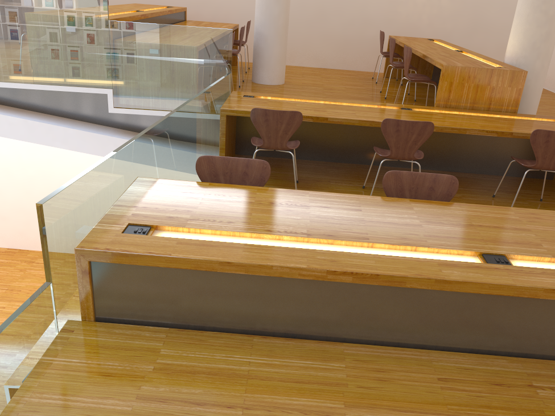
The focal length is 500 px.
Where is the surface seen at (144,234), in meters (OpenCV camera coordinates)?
(-0.52, 0.10, 1.97)

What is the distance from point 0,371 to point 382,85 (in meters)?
5.66

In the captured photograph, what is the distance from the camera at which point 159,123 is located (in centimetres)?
285

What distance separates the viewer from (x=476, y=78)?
15.0ft

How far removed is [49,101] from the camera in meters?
4.93

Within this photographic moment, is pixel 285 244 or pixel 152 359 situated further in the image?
pixel 285 244

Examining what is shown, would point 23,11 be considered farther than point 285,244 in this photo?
Yes

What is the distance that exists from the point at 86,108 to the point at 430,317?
13.7 feet

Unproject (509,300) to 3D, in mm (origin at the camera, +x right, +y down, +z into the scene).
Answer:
(845, 336, 1836)

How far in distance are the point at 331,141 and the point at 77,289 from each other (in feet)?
10.5

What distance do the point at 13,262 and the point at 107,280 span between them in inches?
338

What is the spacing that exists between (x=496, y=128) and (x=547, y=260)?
90.5 inches

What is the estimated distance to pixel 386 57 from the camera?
297 inches

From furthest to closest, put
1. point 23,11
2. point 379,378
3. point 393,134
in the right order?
point 23,11 → point 393,134 → point 379,378

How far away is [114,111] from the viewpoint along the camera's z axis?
4755 millimetres

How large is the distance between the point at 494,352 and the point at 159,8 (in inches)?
250

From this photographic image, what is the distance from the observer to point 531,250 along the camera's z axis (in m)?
2.06

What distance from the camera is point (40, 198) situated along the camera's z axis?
367 inches

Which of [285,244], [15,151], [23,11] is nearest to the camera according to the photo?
[285,244]

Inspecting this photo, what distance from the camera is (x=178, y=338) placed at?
6.18 feet

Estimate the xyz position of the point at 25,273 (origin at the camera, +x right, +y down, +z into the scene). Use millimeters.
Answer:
(-4485, 1164, 9012)

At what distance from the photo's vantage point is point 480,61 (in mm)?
5038

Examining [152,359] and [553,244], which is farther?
[553,244]
